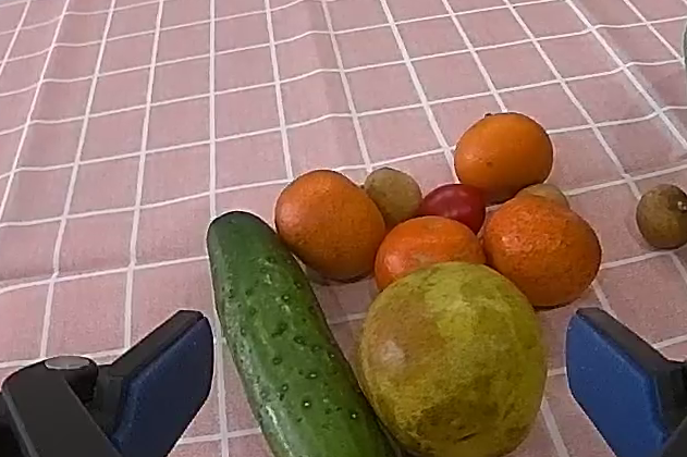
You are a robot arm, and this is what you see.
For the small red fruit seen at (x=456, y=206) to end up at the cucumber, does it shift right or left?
Left
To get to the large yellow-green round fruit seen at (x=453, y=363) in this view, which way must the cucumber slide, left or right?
Right
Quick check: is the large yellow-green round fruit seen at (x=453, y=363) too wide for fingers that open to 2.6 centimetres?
Yes
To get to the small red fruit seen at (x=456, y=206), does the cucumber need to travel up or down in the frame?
Up
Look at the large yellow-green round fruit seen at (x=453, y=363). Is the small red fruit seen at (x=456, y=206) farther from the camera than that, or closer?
Farther
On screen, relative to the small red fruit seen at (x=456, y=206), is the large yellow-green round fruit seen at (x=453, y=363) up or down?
Down
